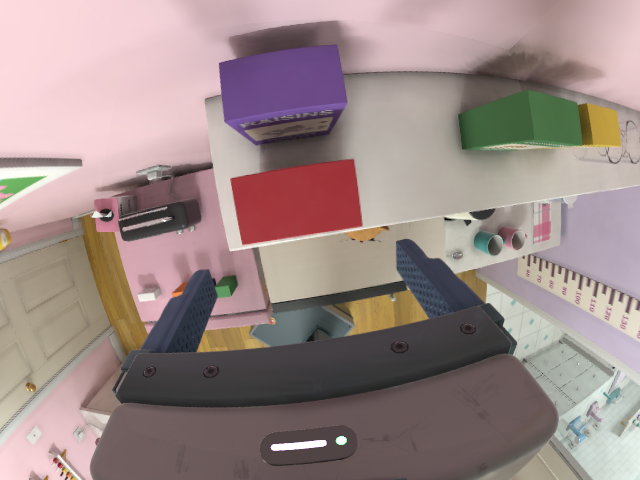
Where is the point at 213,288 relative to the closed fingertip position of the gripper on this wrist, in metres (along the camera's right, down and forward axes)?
(-0.054, 0.011, -0.006)

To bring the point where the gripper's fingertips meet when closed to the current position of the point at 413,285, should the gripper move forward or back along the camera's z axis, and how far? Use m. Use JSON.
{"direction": "back", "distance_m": 0.025}

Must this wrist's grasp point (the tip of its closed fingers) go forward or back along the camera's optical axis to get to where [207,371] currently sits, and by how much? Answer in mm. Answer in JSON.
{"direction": "back", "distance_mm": 97}

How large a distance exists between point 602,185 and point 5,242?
1.670 m

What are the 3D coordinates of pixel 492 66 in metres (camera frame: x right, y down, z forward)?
(0.231, -0.232, 0.276)

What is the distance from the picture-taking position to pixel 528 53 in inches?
8.47

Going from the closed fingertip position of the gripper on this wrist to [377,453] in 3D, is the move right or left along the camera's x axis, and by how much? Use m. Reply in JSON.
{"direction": "right", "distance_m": 0.020}

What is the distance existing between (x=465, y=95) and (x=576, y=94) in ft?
0.958

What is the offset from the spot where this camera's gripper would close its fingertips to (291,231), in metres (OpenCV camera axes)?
(-0.011, -0.024, 0.039)

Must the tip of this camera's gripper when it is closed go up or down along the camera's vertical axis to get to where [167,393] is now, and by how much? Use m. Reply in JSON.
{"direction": "down", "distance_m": 0.022}

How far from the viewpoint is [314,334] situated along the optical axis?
1.604 metres

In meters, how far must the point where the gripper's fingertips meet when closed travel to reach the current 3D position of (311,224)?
0.048

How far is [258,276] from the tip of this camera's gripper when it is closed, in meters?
0.816

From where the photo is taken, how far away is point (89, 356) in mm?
1474

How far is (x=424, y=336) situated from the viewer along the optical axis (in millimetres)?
69

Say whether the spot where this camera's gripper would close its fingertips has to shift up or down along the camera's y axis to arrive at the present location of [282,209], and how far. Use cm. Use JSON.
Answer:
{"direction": "up", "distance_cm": 3.9}

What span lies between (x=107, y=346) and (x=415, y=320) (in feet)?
8.141

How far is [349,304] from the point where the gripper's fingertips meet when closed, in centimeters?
181.0

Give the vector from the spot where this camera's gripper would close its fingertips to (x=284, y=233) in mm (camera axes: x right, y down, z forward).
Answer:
(-16, -22, 39)

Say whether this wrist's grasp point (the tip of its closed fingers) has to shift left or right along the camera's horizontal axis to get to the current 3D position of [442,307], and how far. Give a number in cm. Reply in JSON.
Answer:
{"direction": "right", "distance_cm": 5.9}
